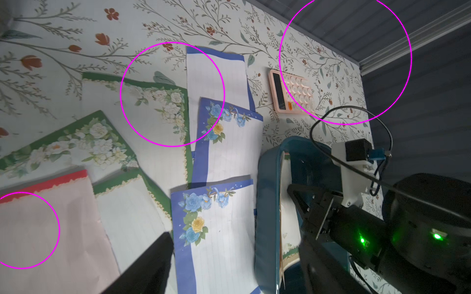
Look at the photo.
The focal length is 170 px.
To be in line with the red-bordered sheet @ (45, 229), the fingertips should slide 18.2 cm to the left.
